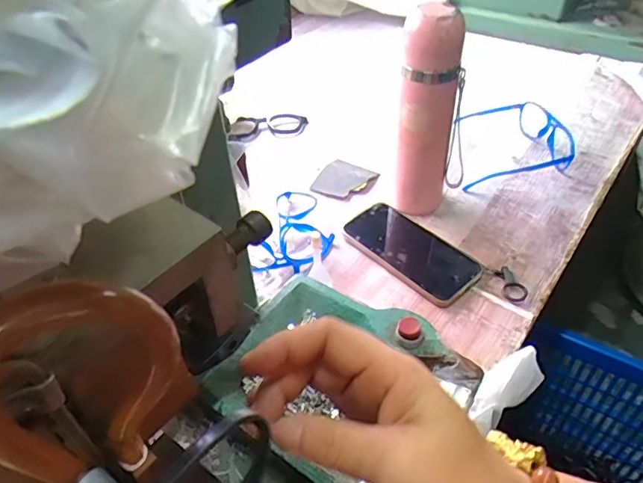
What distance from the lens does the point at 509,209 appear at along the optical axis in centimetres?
64.9

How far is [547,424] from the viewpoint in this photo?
107.1 cm

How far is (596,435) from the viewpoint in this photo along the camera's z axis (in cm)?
101.4

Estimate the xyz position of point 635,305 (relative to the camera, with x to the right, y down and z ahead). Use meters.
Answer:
(0.958, 0.195, 1.536)

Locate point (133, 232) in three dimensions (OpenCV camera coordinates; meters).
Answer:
(-0.058, -0.003, 0.156)

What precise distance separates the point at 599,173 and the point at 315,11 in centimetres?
73.7

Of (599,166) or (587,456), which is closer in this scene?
(599,166)

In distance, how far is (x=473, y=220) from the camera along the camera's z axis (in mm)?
632

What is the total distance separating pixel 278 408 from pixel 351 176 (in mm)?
494

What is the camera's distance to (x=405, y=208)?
64.1 centimetres

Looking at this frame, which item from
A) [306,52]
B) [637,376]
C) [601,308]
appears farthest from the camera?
[601,308]

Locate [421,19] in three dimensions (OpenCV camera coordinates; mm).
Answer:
(97, -215, 489)

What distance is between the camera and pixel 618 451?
1009 millimetres

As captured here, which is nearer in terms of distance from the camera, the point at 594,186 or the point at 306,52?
the point at 594,186

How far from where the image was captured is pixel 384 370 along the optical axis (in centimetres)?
23.4

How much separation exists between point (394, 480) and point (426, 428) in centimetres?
2.5

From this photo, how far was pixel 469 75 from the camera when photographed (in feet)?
4.286

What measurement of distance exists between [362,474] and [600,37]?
3.261 feet

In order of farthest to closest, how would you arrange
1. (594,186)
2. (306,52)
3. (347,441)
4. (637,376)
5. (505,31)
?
1. (306,52)
2. (505,31)
3. (637,376)
4. (594,186)
5. (347,441)

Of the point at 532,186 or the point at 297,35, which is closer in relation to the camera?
the point at 532,186

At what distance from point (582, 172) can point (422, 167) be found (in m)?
0.259

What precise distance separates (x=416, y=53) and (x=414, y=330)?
27.9cm

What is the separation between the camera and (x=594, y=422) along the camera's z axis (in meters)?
0.995
